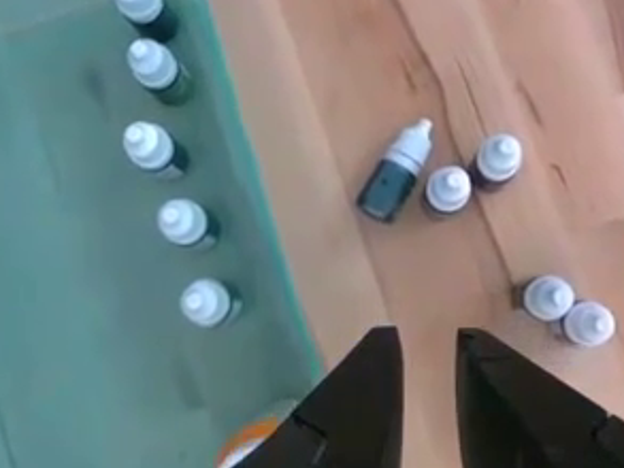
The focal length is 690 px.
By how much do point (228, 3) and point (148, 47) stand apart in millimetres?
60

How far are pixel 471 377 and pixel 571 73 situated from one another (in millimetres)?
256

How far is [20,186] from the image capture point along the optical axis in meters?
0.326

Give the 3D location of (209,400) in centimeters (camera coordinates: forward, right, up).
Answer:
(30.6, -4.4, -7.3)

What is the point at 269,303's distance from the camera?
309 millimetres

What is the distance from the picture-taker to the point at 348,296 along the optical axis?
0.307 metres

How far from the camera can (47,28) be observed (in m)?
0.334

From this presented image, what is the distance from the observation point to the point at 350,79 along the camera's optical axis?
0.319 m

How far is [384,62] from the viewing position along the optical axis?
0.319 m

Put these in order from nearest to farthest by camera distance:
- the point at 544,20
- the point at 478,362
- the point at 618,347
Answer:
the point at 478,362, the point at 618,347, the point at 544,20

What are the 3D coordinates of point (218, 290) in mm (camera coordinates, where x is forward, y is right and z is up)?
(273, -36, -22)

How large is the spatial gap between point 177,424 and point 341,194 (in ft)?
0.405

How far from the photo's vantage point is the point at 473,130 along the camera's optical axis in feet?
1.021

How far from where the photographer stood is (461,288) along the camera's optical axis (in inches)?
11.92

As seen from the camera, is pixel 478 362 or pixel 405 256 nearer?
pixel 478 362

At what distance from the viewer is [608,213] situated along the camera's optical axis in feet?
0.988

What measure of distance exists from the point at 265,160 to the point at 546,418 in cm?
25.4

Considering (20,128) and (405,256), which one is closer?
(405,256)

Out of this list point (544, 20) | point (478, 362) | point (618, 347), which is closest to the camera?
point (478, 362)

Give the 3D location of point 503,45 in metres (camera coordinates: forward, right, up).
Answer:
(0.315, 0.089, 0.087)

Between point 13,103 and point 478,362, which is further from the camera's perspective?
point 13,103

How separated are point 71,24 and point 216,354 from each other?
0.167 metres

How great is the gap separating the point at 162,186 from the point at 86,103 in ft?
0.175
